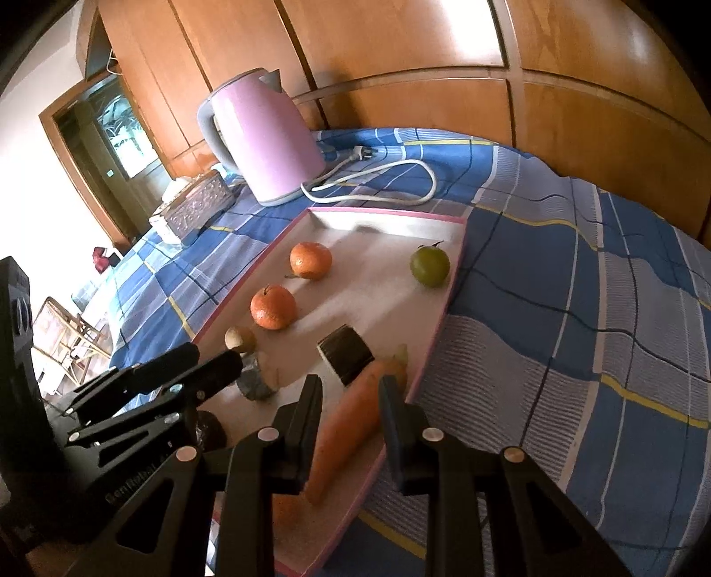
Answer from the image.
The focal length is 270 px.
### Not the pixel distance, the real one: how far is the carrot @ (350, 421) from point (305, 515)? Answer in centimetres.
7.1 cm.

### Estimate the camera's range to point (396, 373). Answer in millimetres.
155 mm.

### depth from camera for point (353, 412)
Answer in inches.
5.9 in.

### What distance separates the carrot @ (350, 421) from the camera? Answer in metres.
0.148 m.

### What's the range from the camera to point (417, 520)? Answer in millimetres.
118 mm.

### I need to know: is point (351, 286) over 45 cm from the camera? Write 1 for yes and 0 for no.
0

